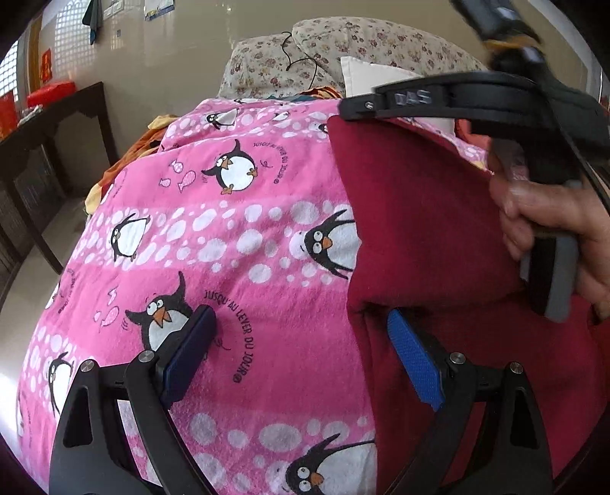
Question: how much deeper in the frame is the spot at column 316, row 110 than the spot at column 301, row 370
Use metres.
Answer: About 0.124 m

